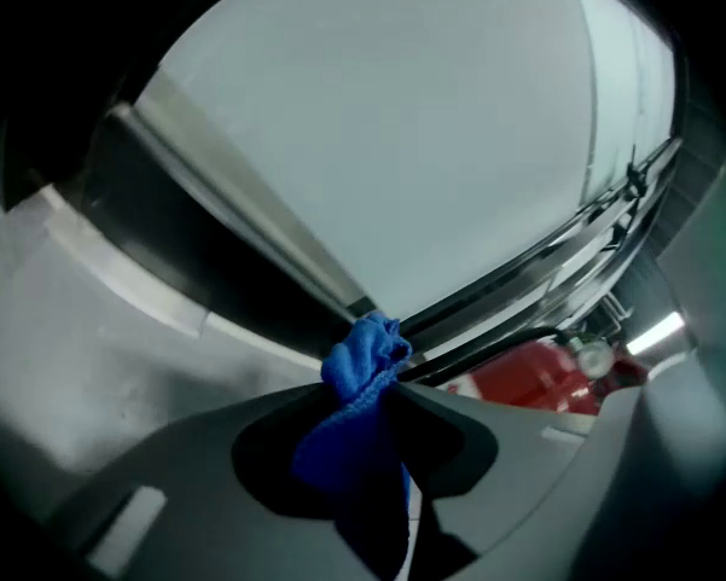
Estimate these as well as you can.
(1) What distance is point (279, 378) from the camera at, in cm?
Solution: Close to 31.9 centimeters.
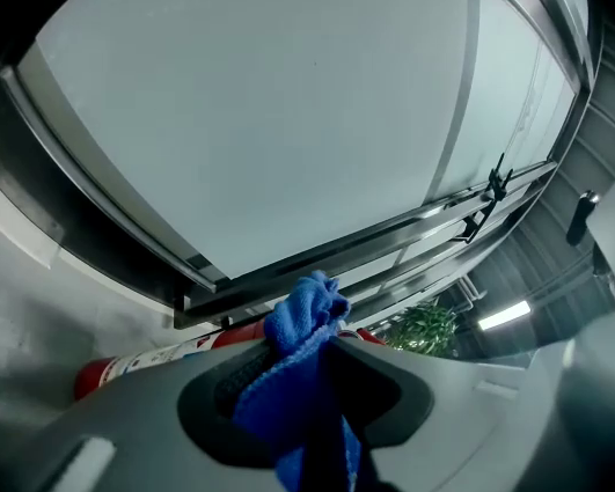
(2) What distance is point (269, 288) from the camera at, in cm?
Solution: Close to 39.1 centimeters.
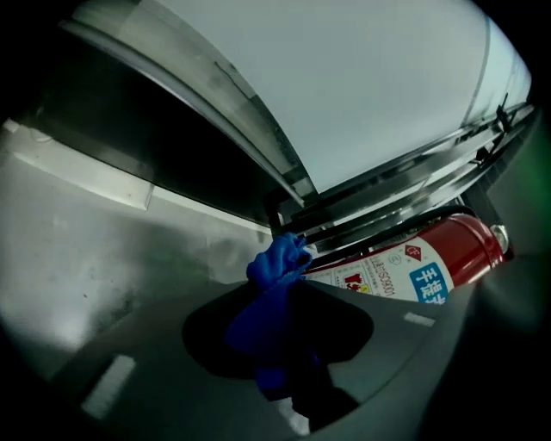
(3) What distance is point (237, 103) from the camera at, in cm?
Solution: Close to 12.7 centimeters.
